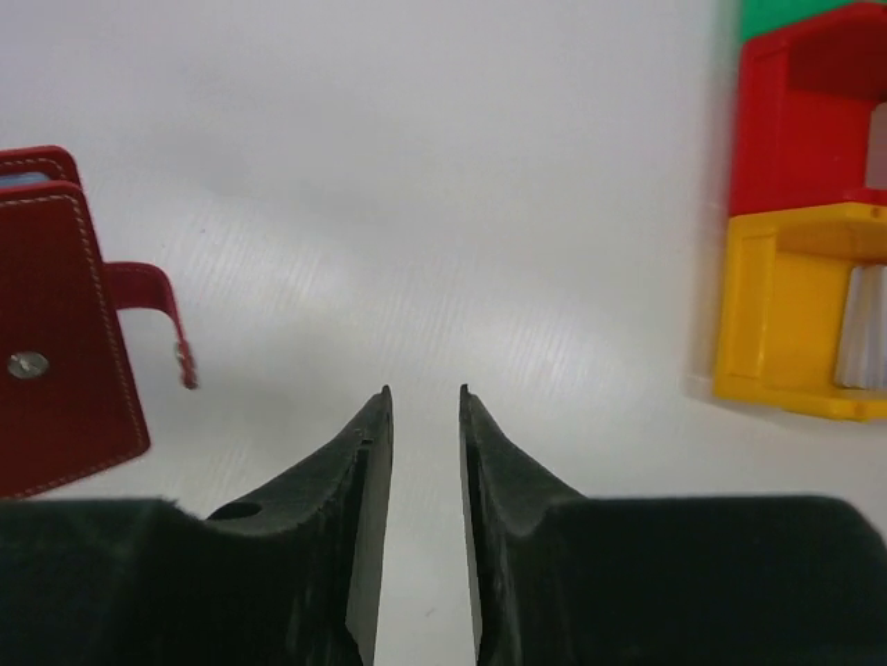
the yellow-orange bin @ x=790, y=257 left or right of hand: Right
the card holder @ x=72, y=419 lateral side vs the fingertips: Left
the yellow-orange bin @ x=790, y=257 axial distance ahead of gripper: 205 millimetres
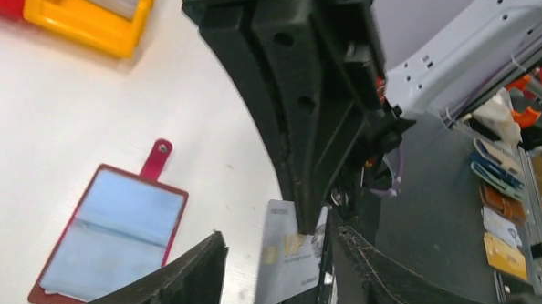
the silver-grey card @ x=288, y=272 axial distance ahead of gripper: 10 millimetres
